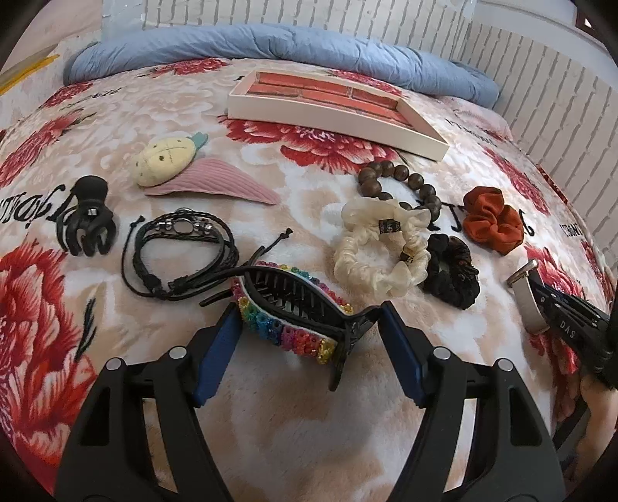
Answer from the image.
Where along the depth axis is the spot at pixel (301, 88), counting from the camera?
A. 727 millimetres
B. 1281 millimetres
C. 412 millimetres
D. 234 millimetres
C

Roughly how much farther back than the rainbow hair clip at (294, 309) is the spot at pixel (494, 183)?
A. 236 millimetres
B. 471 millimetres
A

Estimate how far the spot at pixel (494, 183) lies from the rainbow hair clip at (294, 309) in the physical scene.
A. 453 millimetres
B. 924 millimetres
A

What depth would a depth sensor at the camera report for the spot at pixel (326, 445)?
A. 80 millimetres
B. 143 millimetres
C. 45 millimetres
A

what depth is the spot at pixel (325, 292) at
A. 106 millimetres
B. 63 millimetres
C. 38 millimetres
A

